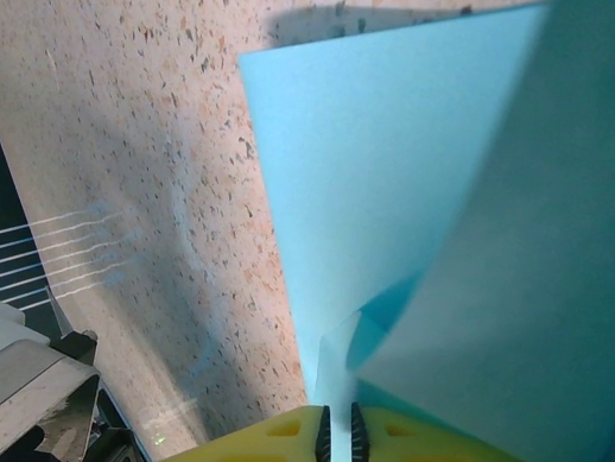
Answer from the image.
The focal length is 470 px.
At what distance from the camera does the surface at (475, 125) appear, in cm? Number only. 5.5
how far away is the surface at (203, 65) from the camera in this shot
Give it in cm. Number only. 10.7
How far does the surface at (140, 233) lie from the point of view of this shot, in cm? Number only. 18.8
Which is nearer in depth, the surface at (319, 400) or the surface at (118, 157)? surface at (319, 400)
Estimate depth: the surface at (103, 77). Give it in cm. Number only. 16.6
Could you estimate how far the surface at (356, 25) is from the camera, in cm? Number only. 6.7
